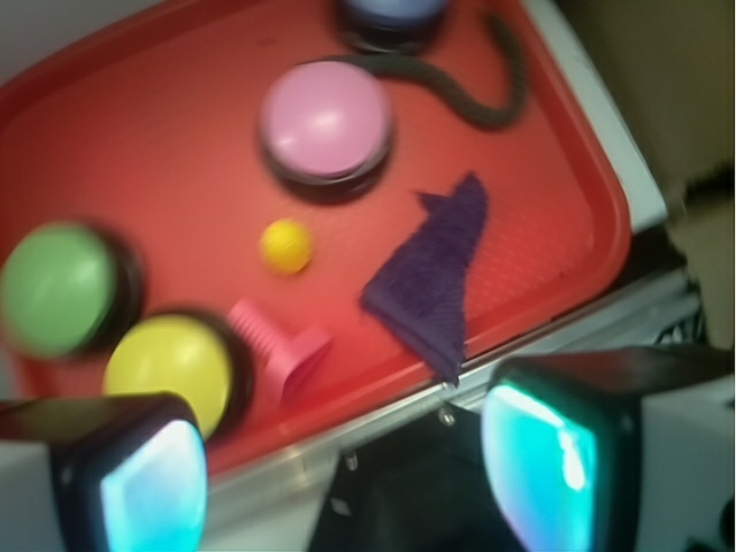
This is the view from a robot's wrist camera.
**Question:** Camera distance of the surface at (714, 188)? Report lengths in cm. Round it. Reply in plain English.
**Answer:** The surface at (714, 188) appears at a camera distance of 24 centimetres.

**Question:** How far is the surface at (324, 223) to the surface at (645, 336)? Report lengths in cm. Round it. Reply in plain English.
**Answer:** Going straight from the surface at (324, 223) to the surface at (645, 336) covers 23 centimetres.

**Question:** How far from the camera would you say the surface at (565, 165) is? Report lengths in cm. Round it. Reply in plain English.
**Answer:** In camera coordinates, the surface at (565, 165) has a depth of 26 centimetres.

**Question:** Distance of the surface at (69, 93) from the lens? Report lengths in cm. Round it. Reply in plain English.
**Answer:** The surface at (69, 93) appears at a camera distance of 25 centimetres.

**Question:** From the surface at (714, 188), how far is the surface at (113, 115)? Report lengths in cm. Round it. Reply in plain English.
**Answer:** The 3D distance between the surface at (714, 188) and the surface at (113, 115) comes to 43 centimetres.

